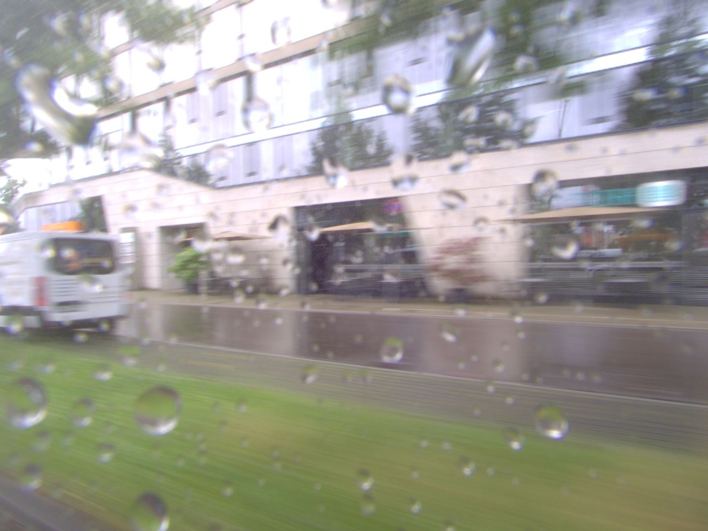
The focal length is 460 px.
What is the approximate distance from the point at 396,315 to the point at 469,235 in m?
4.59

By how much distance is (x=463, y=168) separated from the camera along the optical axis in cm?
1618

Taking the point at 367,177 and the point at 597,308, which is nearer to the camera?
the point at 597,308

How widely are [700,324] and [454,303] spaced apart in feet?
21.2

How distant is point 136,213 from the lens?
87.5ft

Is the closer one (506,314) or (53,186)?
(506,314)

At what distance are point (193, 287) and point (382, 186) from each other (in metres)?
10.7

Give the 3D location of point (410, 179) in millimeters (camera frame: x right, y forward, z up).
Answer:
(2128, 17270, 3069)

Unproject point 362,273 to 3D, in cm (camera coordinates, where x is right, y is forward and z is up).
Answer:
(35, 1919, -30)

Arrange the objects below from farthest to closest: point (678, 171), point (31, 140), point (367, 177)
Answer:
point (367, 177) > point (678, 171) > point (31, 140)

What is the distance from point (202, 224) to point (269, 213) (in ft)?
18.1

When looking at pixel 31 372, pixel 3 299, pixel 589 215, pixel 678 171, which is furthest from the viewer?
pixel 678 171

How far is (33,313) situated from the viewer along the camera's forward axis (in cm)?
946

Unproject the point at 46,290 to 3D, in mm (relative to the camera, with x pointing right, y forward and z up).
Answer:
(-6248, 9465, -499)

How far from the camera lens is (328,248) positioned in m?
23.6

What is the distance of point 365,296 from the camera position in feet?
55.4

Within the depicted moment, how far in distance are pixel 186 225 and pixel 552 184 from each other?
18.8 m

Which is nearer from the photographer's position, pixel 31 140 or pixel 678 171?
pixel 31 140

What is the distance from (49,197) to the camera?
32.1m

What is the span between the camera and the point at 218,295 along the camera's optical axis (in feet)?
68.9

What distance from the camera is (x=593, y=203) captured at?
1408 centimetres

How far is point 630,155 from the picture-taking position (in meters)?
13.5

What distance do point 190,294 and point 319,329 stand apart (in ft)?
41.8
